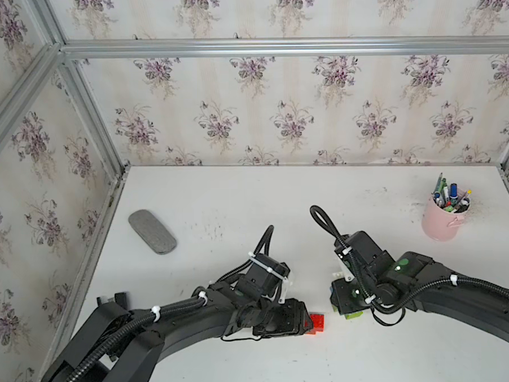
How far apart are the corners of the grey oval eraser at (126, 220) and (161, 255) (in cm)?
14.6
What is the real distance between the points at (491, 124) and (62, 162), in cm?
113.3
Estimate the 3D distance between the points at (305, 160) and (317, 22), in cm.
41.6
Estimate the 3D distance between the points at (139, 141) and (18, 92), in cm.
38.6
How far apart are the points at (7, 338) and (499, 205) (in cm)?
119.4
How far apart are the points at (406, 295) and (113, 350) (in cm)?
38.6
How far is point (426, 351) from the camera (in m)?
0.871
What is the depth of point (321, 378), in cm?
83.5
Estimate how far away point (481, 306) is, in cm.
52.0
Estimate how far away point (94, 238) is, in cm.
110.7
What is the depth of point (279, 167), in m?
1.251
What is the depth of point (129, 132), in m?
1.158
